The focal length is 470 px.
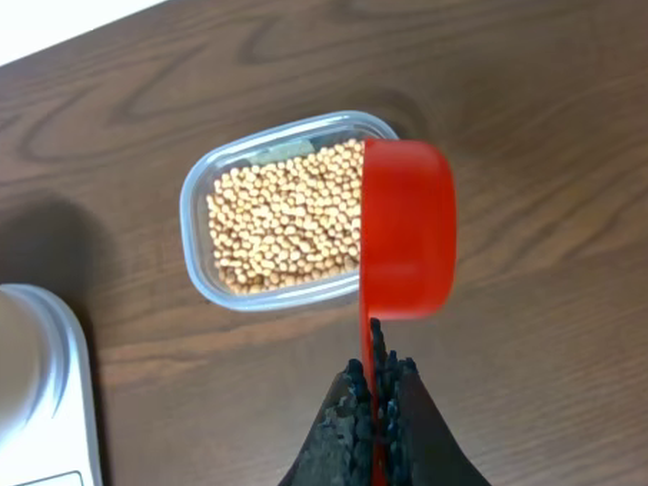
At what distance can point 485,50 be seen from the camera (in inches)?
14.73

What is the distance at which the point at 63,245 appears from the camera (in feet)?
1.44

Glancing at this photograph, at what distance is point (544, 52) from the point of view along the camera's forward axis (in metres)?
0.36

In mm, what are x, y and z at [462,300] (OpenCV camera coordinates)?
(104, 43, 338)

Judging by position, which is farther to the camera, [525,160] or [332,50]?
[332,50]

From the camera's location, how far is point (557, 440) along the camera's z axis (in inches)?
11.92

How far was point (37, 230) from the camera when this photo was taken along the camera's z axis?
0.45 metres

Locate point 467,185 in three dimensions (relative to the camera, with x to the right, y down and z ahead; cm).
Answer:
(11.2, -4.5, 35.5)

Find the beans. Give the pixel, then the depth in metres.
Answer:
[279, 225], 0.332 metres

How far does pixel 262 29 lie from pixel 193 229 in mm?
218

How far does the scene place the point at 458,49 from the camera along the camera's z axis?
1.248 feet

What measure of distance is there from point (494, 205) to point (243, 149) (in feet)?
0.62

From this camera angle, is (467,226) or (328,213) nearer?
(328,213)

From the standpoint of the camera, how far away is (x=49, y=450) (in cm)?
37.7

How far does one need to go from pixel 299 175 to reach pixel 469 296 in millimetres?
154

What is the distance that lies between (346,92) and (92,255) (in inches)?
10.50

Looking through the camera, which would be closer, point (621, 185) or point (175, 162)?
point (621, 185)

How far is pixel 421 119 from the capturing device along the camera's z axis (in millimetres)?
376

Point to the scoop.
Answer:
(408, 227)
